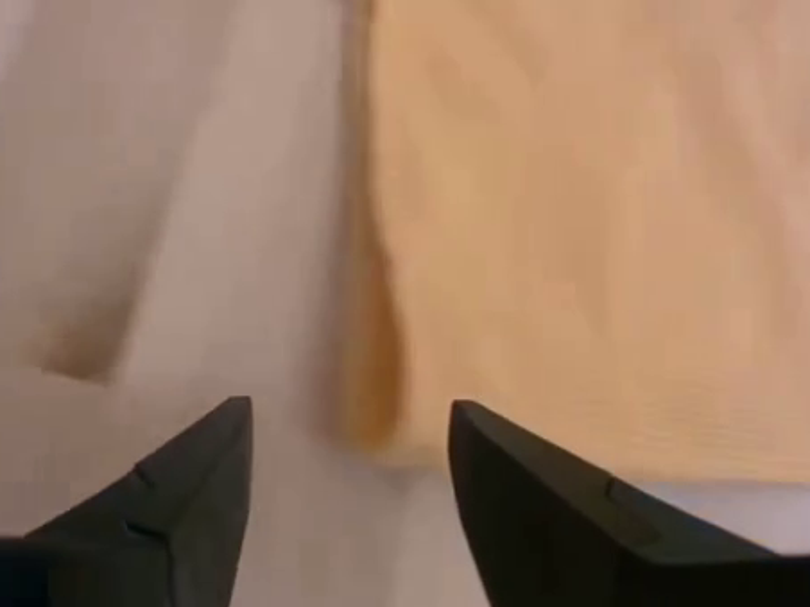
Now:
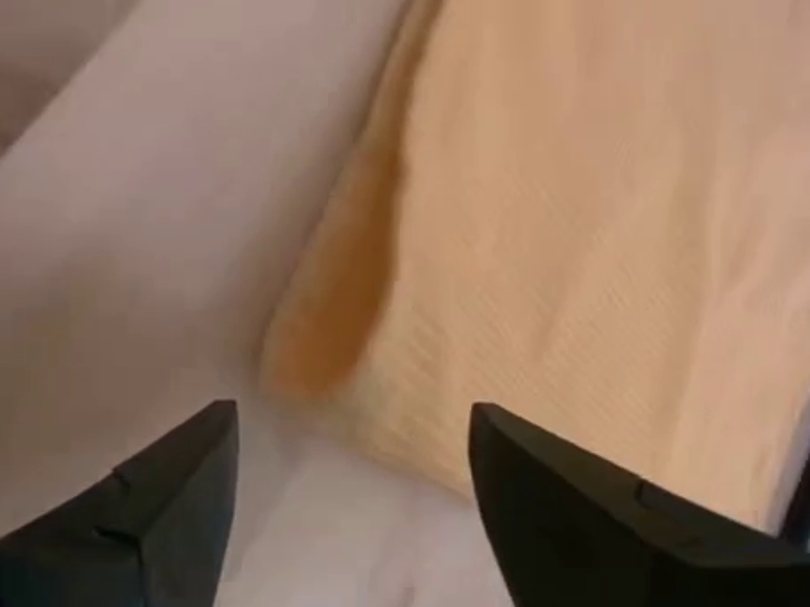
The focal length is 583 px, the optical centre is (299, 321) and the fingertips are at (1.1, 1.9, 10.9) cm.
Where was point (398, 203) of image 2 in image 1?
[391, 283]
